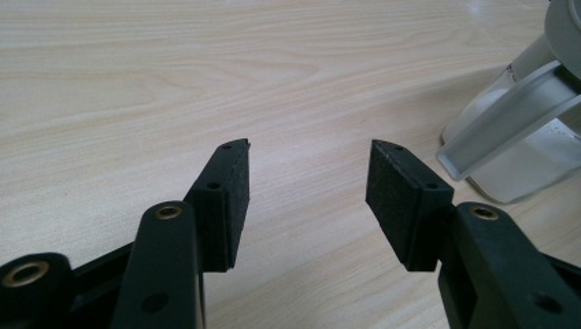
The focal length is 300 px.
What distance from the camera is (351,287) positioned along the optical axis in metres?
0.148

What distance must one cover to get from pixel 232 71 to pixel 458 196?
178 mm

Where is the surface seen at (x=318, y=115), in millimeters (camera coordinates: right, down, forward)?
(21, -34, 208)

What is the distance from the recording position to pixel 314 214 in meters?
0.165

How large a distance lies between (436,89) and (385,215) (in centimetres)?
21.0

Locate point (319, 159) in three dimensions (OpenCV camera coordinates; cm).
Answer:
(1.9, -0.3, 18.7)

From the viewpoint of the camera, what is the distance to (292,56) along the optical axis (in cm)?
23.6

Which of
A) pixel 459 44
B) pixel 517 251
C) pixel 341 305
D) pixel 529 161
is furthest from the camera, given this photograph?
pixel 459 44

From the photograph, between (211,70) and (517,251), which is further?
(211,70)

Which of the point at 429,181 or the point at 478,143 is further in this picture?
the point at 478,143

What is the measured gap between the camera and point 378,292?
150 millimetres

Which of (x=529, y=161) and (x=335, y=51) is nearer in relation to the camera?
(x=529, y=161)

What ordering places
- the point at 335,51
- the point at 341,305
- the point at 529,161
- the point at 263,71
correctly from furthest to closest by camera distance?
the point at 335,51 > the point at 263,71 > the point at 529,161 > the point at 341,305

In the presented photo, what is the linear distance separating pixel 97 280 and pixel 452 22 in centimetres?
42.0

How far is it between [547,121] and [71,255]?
22.0 cm

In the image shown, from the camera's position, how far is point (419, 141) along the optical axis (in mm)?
221

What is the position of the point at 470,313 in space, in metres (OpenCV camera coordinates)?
(0.040, 0.033, 0.065)

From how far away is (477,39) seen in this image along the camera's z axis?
1.129 ft

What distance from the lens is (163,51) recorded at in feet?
0.669

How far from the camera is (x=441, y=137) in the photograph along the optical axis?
230 mm

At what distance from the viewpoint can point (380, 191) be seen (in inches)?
4.09

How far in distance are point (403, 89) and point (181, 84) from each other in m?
0.177

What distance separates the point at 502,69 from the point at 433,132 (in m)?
0.168
